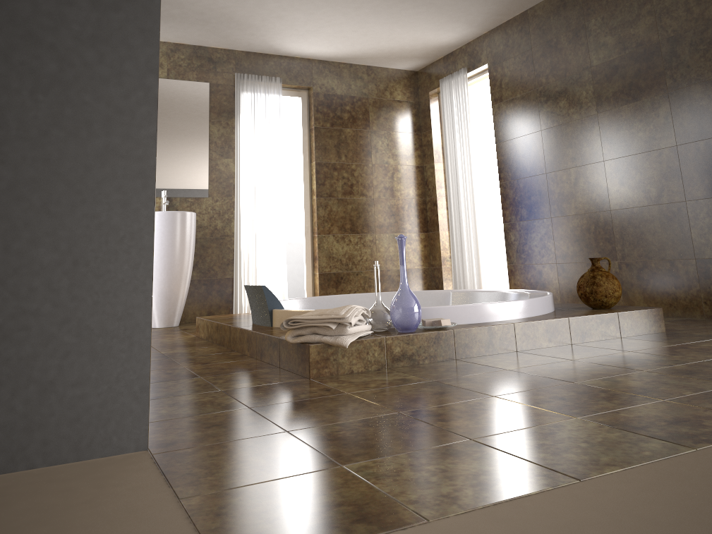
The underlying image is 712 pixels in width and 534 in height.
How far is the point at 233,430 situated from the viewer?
174 cm

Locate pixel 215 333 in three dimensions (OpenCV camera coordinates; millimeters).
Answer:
(-826, 374, 3767)

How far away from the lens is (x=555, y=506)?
1147mm

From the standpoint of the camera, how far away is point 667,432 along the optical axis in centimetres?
154

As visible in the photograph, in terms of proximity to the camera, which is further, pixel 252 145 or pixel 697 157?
pixel 252 145

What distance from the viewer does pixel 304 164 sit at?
6.00 metres

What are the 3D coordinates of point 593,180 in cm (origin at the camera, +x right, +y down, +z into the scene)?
(175, -63, 449)

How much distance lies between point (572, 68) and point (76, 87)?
401 centimetres

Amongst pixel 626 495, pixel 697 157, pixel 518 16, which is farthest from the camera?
pixel 518 16

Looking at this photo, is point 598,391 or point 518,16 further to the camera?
point 518,16

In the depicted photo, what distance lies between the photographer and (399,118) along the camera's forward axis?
6387mm

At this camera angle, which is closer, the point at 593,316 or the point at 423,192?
the point at 593,316

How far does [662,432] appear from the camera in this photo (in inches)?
60.4

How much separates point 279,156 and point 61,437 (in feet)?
14.6

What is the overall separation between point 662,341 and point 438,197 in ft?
11.6

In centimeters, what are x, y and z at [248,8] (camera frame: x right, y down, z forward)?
(-88, -207, 465)

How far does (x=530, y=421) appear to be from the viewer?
1.69m

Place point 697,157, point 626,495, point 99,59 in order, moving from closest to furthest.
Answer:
1. point 626,495
2. point 99,59
3. point 697,157

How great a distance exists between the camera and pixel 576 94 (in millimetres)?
4531

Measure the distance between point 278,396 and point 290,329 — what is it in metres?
0.46

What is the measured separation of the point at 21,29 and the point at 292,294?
23.5ft

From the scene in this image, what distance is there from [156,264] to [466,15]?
3.31 meters

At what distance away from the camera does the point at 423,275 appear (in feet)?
21.2
